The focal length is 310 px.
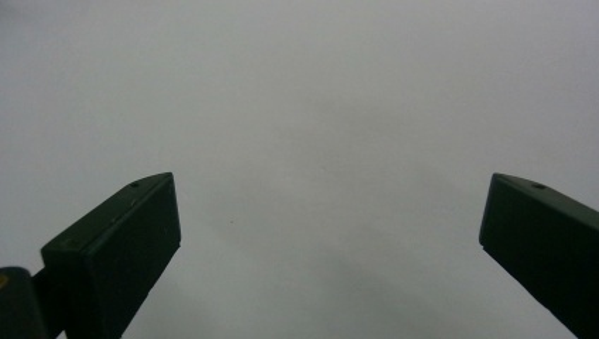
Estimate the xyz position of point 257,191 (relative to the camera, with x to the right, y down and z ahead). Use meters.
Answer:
(-0.024, 0.013, 0.185)

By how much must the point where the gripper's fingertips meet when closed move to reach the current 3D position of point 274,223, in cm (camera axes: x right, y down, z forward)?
(-2.2, 2.2, 6.1)

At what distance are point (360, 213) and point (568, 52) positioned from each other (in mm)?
190

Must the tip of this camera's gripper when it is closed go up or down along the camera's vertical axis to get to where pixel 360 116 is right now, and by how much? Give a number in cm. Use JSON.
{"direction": "up", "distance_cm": 4.4}

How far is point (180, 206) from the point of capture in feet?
0.605

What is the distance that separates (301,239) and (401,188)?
0.211 feet

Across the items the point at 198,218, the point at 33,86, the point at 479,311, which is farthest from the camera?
the point at 33,86

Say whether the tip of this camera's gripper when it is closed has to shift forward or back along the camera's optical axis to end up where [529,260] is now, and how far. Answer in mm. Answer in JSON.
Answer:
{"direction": "back", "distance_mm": 36}

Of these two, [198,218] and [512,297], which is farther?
[198,218]

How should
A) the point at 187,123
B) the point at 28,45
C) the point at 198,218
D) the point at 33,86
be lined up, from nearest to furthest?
the point at 198,218
the point at 187,123
the point at 33,86
the point at 28,45

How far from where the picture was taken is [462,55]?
0.727 ft

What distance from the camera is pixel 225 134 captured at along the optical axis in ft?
0.682

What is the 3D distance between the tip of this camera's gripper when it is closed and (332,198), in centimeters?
6.6

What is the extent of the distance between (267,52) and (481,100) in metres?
0.160

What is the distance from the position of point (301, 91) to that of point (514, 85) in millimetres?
144

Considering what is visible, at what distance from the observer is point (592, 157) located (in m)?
0.173

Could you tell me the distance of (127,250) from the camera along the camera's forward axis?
0.218 ft

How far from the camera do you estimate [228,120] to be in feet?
0.703

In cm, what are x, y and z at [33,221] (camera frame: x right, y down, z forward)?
(-16.6, 3.2, 19.0)

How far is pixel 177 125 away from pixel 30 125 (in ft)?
0.398

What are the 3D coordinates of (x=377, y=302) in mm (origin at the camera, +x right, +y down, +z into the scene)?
(39, 65, 149)

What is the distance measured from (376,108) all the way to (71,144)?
0.712 ft

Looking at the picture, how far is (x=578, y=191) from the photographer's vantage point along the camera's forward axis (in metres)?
0.164

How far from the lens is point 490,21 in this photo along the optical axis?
236mm

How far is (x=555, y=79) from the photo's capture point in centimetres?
20.1
